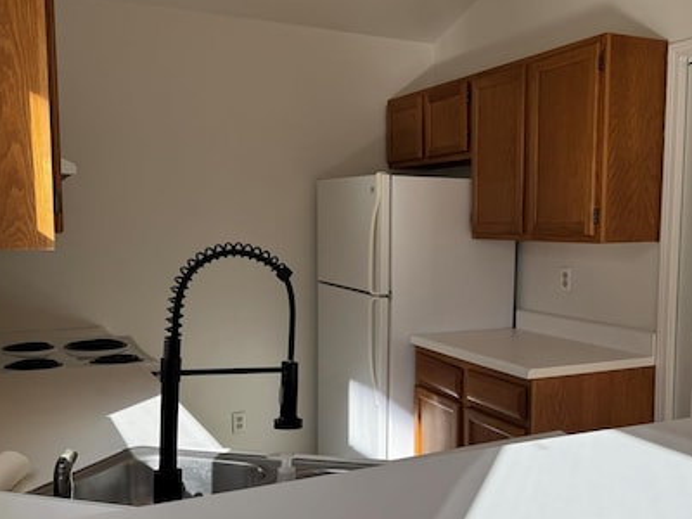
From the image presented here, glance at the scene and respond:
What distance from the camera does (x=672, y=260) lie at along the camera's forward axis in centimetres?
274

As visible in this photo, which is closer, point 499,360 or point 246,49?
point 499,360

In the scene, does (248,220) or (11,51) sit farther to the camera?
(248,220)

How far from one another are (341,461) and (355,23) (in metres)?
3.06

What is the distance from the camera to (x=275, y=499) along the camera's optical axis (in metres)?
0.81

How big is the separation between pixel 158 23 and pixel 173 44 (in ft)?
0.38

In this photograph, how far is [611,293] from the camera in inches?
121

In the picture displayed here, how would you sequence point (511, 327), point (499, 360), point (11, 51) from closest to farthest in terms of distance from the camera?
point (11, 51) < point (499, 360) < point (511, 327)

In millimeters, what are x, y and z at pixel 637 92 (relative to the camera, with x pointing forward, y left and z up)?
(2733, -1123, 644)

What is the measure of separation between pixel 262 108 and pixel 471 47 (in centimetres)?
118

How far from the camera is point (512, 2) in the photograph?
144 inches

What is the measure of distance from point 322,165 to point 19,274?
1619 millimetres

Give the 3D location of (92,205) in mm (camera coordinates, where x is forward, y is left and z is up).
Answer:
(3744, 1228, 260)

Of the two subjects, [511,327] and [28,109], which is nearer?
[28,109]

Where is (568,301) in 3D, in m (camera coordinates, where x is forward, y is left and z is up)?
(3.32, -1.04, -0.20)

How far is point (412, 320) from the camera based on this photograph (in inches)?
136

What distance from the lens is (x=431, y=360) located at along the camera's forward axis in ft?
11.0

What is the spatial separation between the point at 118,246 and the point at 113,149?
477mm

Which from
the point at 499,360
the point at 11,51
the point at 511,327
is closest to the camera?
the point at 11,51

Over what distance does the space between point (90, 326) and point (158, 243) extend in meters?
0.52

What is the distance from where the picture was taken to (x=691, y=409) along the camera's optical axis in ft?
8.75

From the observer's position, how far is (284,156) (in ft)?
13.4

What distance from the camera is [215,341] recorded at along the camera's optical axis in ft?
13.0
